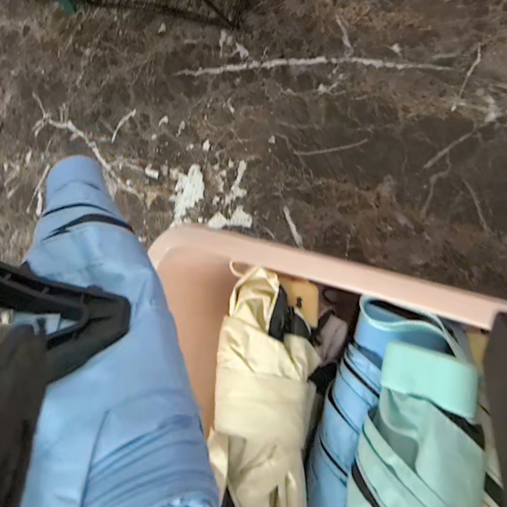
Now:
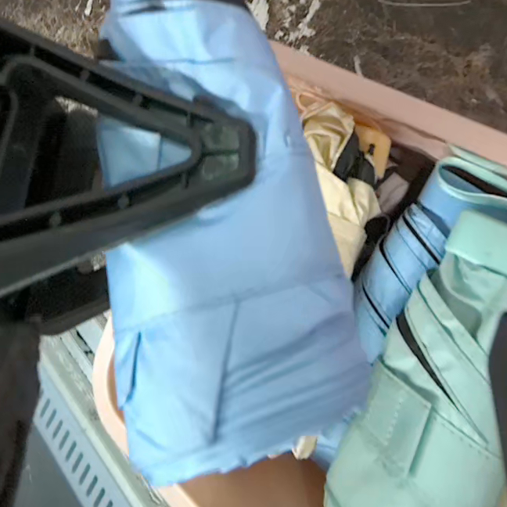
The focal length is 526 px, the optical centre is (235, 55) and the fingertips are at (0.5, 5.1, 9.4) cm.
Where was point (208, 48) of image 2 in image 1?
[99, 253]
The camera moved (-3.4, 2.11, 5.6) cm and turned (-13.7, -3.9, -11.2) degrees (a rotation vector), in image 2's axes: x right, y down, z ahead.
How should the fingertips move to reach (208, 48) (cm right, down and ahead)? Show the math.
Same point in image 1: (99, 253)
Lens distortion: small
Corrected for the turn = (99, 253) rotated by (13.7, 3.9, 11.2) degrees = (121, 93)
Shift in x = 121 − 208 = -87 px
Pixels from centre = 121 − 235 = -114 px
Depth = (focal length × move right − pixels from centre × move ahead) / shift = (526 × (-3.4) − (-114) × 5.6) / (-87) = (-1788.4 − (-638.4)) / (-87) = -1150 / (-87) = 13.2 cm
Right of the camera = (x − centre x) × depth / focal length = (208 − 235) × 13.2 / 526 = -0.7 cm
Down from the camera = (y − centre y) × depth / focal length = (48 − 55) × 13.2 / 526 = -0.2 cm
Offset = (right, down, depth) − fingertips = (-0.7, -0.2, 13.2) − (0.5, 5.1, 9.4) = (-1.2, -5.3, 3.8) cm
If I closed now, would that point be between the fingertips? no
